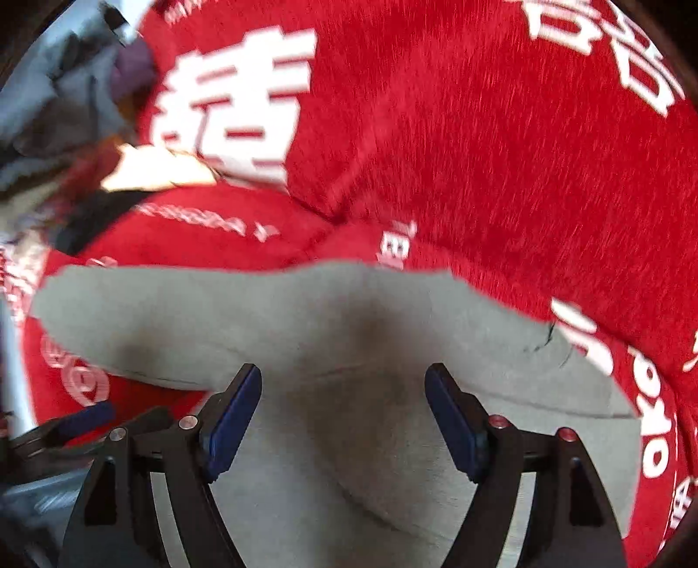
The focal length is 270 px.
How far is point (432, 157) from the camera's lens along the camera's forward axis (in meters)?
0.225

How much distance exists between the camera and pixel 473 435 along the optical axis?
0.222 ft

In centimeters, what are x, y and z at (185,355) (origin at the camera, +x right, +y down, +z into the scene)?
(-13.8, 4.9, 20.1)

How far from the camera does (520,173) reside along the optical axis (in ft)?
0.614

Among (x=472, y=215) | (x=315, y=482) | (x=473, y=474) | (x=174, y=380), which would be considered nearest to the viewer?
(x=473, y=474)

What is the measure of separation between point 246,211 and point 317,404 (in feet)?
0.929

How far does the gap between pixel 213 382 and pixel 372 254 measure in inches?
8.36

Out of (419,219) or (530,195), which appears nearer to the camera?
(530,195)

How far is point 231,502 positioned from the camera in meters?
0.128

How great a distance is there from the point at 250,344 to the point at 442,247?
227 mm

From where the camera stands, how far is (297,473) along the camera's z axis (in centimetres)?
14.3

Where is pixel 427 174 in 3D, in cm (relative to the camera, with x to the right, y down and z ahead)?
(8.3, -12.3, 23.9)

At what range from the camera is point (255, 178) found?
34.5 cm

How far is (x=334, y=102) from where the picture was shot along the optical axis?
0.837ft

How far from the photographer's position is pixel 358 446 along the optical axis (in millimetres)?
157

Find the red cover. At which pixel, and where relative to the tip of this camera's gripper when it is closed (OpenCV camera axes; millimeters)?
(480,153), offset (125, -170, 69)

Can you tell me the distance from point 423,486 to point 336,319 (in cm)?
14.9
